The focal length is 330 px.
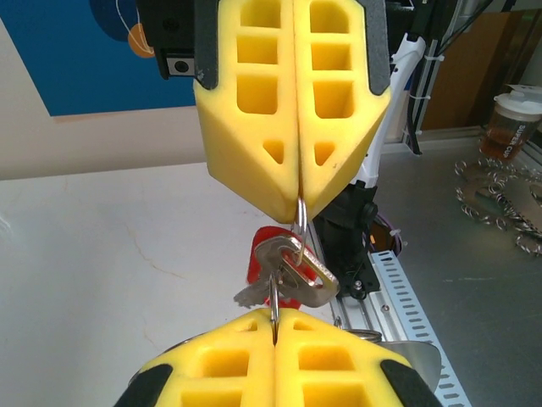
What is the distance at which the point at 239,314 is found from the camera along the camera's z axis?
1.573 ft

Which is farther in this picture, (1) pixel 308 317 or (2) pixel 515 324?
(2) pixel 515 324

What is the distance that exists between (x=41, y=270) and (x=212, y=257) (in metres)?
0.285

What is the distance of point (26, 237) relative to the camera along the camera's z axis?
0.602 m

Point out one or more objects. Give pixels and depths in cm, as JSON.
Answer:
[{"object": "red key", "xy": [257, 264], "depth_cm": 9.9}, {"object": "silver clasp", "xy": [315, 273], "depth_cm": 9.0}, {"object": "cup", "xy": [508, 127], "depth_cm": 68.8}]

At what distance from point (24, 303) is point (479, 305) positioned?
679 mm

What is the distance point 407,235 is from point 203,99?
0.570 metres

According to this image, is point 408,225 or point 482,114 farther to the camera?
point 482,114

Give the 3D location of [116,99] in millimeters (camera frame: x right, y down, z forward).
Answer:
(-317, -211, 675)

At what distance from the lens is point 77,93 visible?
0.660 m

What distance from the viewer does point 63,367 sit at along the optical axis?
1.407 feet

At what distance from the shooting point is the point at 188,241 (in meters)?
0.585

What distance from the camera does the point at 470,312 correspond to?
472 millimetres

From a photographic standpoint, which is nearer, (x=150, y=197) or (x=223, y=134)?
(x=223, y=134)

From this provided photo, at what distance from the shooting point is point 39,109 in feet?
2.203

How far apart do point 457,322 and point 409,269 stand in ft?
0.331

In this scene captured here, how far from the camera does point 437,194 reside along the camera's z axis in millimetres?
659

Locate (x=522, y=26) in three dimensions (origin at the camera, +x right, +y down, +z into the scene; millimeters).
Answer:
(662, -465, 873)
